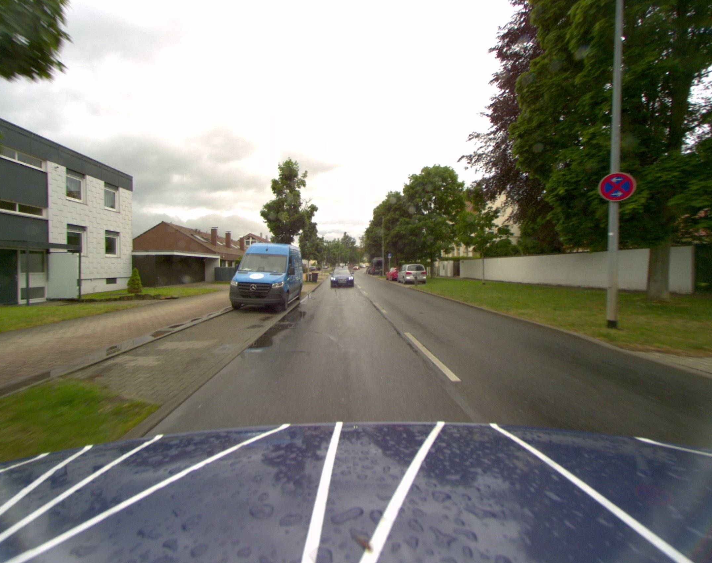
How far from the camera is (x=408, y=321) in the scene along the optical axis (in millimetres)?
9270

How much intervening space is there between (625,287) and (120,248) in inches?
1076

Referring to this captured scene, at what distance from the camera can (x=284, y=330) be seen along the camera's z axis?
828 centimetres

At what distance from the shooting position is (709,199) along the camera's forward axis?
6706mm

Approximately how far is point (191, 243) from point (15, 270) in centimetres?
2001

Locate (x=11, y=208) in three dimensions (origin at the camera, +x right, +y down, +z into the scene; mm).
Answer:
(-15720, -3310, 12714)

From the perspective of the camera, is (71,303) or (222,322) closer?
(222,322)

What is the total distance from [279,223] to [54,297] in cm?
1087

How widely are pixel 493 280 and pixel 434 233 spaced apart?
6672 millimetres

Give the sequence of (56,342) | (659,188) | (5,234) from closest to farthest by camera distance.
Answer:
1. (56,342)
2. (659,188)
3. (5,234)

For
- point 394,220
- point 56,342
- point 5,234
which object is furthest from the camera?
point 394,220

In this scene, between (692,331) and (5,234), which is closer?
(692,331)

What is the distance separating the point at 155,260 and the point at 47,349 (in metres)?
15.0

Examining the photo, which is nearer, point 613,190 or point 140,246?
point 613,190

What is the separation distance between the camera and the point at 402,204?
29045 mm

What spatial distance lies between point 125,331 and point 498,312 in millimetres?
10692

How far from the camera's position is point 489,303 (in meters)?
12.2

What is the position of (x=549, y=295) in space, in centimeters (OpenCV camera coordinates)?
(860, 62, 1394)

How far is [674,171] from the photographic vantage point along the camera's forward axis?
6.99 m

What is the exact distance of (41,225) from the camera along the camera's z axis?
41.1 ft

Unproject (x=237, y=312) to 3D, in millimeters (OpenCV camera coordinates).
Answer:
(-4327, 1110, 10742)

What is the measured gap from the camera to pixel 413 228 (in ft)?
89.2

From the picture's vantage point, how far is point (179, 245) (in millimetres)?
31034
